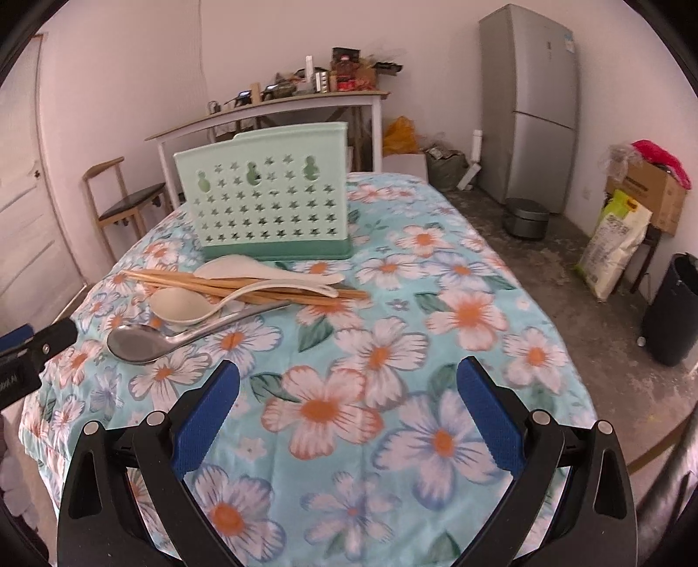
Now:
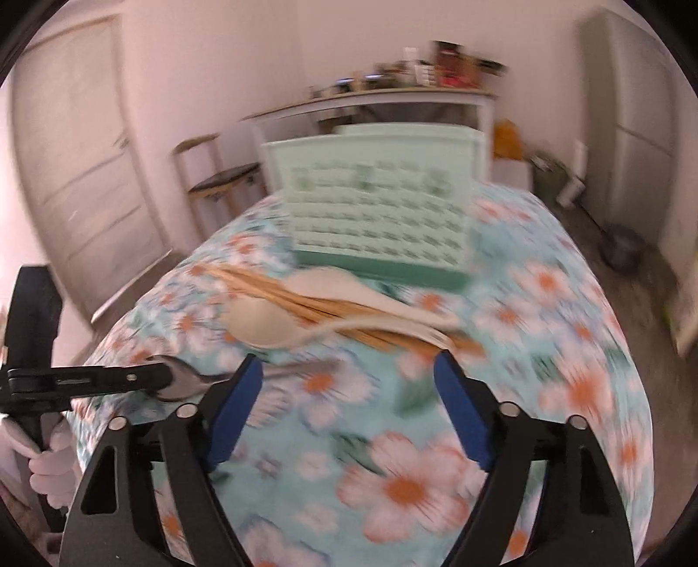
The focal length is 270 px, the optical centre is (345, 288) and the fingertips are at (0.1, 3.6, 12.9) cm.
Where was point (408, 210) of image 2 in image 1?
[293, 195]
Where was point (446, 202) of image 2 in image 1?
[324, 184]
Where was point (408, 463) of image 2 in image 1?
[316, 388]
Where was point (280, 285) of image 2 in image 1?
[191, 275]
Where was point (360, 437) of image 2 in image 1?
[273, 375]
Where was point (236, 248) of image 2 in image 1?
[152, 254]
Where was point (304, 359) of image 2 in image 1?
[218, 325]
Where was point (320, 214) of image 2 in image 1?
[220, 210]
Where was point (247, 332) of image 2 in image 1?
[169, 314]
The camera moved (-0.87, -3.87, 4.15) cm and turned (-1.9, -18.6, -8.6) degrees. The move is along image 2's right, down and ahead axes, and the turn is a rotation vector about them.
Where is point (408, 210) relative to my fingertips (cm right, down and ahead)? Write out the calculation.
Same point in image 1: (293, 195)
Lens distortion: too large to triangulate
Estimated depth ~ 21.6 cm
Right of the camera ~ 5.3 cm
Down from the camera ~ -6.6 cm
From the fingertips = (right, down, depth) - fingertips = (5.3, -6.6, 21.6) - (0.1, 3.6, 12.9) = (5.2, -10.2, 8.7) cm
If I closed now, would that point be between the fingertips? no
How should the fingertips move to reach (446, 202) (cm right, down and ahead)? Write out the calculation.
Same point in image 1: (324, 184)
Lens distortion: small
Corrected for the turn = (324, 184) rotated by (1.9, 18.6, 8.6) degrees = (431, 174)
Shift in y = 174 - 202 = -28 px
Pixels from centre = 174 - 288 = -114 px
Depth = (focal length * move down - pixels from centre * move ahead) / shift = (270 * (-3.87) - (-114) * 4.15) / (-28) = (-1044.9 - (-473.1)) / (-28) = -571.8 / (-28) = 20.4 cm
Right of the camera ~ 8.4 cm
Down from the camera ~ -7.2 cm
From the fingertips = (right, down, depth) - fingertips = (8.4, -7.2, 20.4) - (0.1, 3.6, 12.9) = (8.3, -10.8, 7.5) cm
If I closed now, would that point be between the fingertips? no
